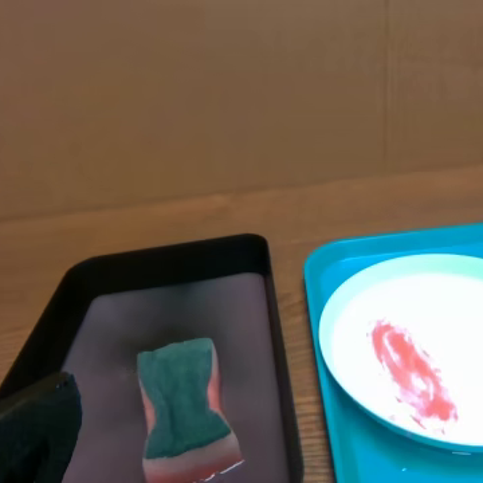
Considering only the image's vertical axis, the way the round white plastic plate at 444,324 lies from the sponge is up.
the small black rectangular plastic tray at 152,297 is the destination; in depth from the camera, the sponge goes farther
compared to the round white plastic plate at 444,324, the small black rectangular plastic tray at 152,297 is more to the left in this shot.
As viewed by the camera, the sponge sits, relative to the gripper fingers, on the left.
The small black rectangular plastic tray at 152,297 is the target; the vertical direction the sponge needs to travel in the image is up.
